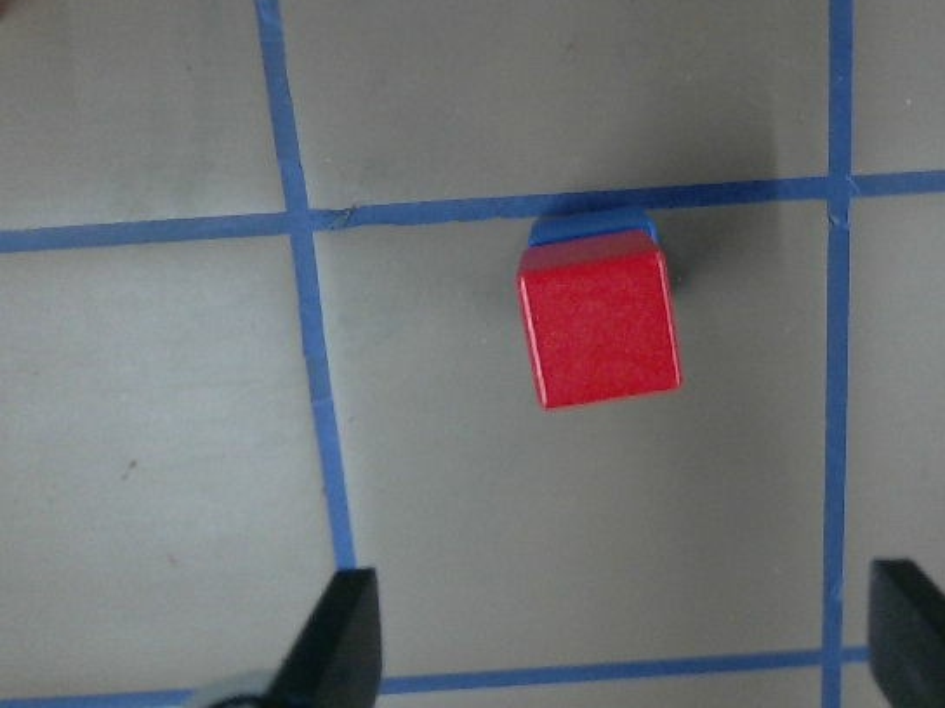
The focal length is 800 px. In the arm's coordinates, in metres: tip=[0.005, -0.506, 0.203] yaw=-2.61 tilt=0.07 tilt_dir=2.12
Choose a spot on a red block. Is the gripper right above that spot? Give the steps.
Red block: at (596, 299)
Spot straight below the gripper: (595, 409)
Error right in the image ≈ 0.001 m
Error up in the image ≈ 0.039 m
Image right, in the arm's axes = (cos(yaw), sin(yaw)) = (cos(-2.61), sin(-2.61)) = (-0.862, -0.507)
Image up, in the arm's axes = (-sin(yaw), cos(yaw)) = (0.507, -0.862)
Move = error right · image right + error up · image up = 0.001 · (-0.862, -0.507) + 0.039 · (0.507, -0.862) = (0.019, -0.034) m
Target = tip + move = (0.005, -0.506) + (0.019, -0.034) = (0.024, -0.540) m
Length of the move = √(0.019² + (-0.034)²) = 0.039 m
Lined up (within 0.02 m)? 0.039 ≥ 0.02, so no
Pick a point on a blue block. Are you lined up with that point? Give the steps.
Blue block: at (553, 229)
Spot straight below the gripper: (595, 409)
Error right in the image ≈ -0.014 m
Error up in the image ≈ 0.057 m
Image right, in the arm's axes = (cos(yaw), sin(yaw)) = (cos(-2.61), sin(-2.61)) = (-0.862, -0.507)
Image up, in the arm's axes = (-sin(yaw), cos(yaw)) = (0.507, -0.862)
Move = error right · image right + error up · image up = -0.014 · (-0.862, -0.507) + 0.057 · (0.507, -0.862) = (0.041, -0.042) m
Target = tip + move = (0.005, -0.506) + (0.041, -0.042) = (0.046, -0.548) m
Length of the move = √(0.041² + (-0.042)²) = 0.059 m
Lined up (within 0.02 m)? 0.059 ≥ 0.02, so no
